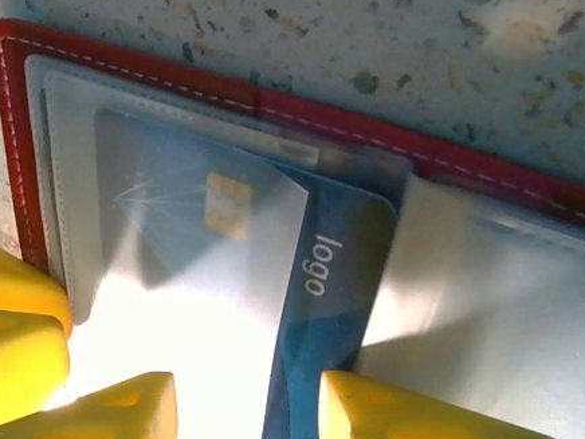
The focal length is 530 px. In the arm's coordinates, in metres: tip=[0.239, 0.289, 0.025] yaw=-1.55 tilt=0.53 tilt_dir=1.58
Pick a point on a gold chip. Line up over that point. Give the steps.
Gold chip: pixel (230, 206)
Going straight down, the gripper lands at: (270, 366)
Error right in the picture ≈ -0.007 m
Error up in the picture ≈ 0.032 m
Picture right, in the arm's axes = (cos(yaw), sin(yaw)) = (cos(-1.55), sin(-1.55)) = (0.021, -1.000)
Picture up, in the arm's axes = (-sin(yaw), cos(yaw)) = (1.000, 0.021)
Move = error right × picture right + error up × picture up = -0.007 × (0.021, -1.000) + 0.032 × (1.000, 0.021) = (0.032, 0.008) m
New position = tip + move = (0.239, 0.289) + (0.032, 0.008) = (0.271, 0.297) m
Length of the move = √(0.032² + 0.008²) = 0.033 m
Lined up before the move (within 0.02 m)? 0.033 ≥ 0.02, so no
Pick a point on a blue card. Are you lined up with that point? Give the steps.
Blue card: pixel (325, 318)
Going straight down, the gripper lands at: (270, 366)
Error right in the picture ≈ 0.010 m
Error up in the picture ≈ 0.016 m
Picture right, in the arm's axes = (cos(yaw), sin(yaw)) = (cos(-1.55), sin(-1.55)) = (0.021, -1.000)
Picture up, in the arm's axes = (-sin(yaw), cos(yaw)) = (1.000, 0.021)
Move = error right × picture right + error up × picture up = 0.010 × (0.021, -1.000) + 0.016 × (1.000, 0.021) = (0.016, -0.010) m
New position = tip + move = (0.239, 0.289) + (0.016, -0.010) = (0.255, 0.279) m
Length of the move = √(0.016² + (-0.010)²) = 0.019 m
Lined up (within 0.02 m)? 0.019 < 0.02, so yes
